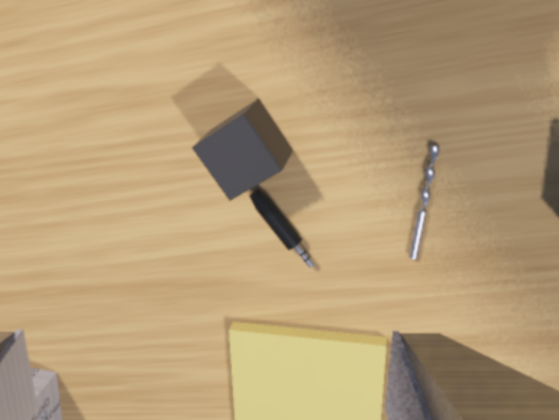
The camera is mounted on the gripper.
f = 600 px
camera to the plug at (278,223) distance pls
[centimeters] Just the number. 28.1
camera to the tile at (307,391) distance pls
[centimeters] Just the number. 31.9
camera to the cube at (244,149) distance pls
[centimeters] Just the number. 24.8
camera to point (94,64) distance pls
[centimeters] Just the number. 27.6
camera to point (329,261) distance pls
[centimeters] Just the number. 29.3
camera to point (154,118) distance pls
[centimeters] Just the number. 28.1
